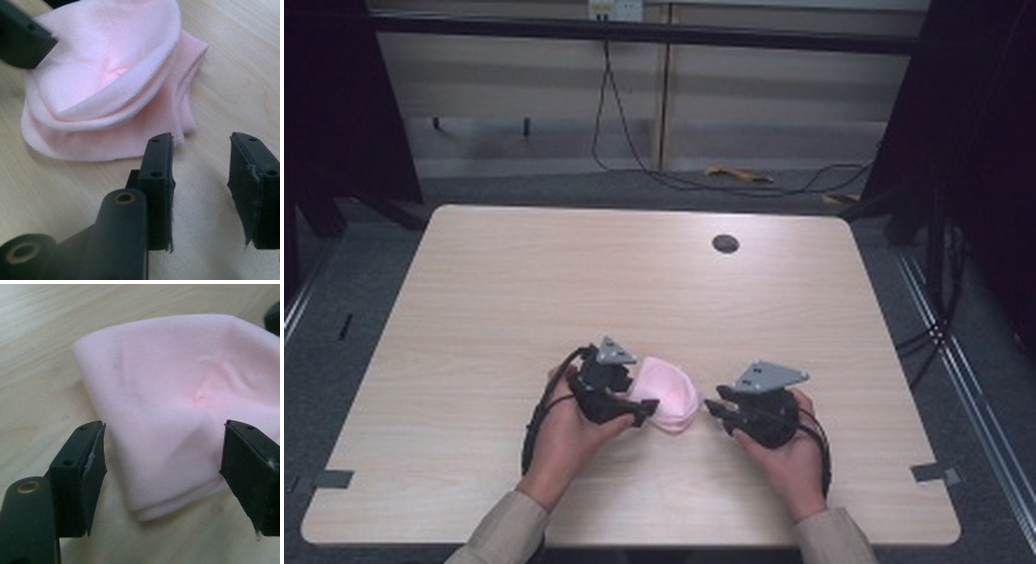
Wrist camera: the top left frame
Comparing pixel (153, 20) with pixel (232, 229), the object at greater depth is pixel (153, 20).
Comparing pixel (226, 185) with pixel (16, 130), the object at greater depth is pixel (16, 130).
Comparing pixel (125, 80) with pixel (92, 30), the object at greater depth is pixel (92, 30).
The estimated depth of pixel (68, 142) from the camera is 4.9 inches.
